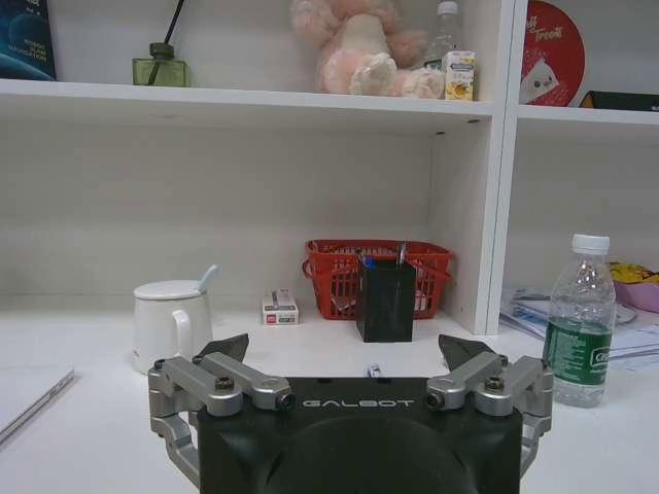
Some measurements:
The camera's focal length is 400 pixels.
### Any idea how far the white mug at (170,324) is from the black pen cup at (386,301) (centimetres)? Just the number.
28.5

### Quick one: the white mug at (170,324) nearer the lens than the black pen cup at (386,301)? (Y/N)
Y

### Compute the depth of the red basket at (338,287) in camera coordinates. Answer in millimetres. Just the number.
651

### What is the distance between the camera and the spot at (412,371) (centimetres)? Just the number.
48.7

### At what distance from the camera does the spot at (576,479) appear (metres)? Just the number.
0.306

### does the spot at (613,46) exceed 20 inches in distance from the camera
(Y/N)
Y

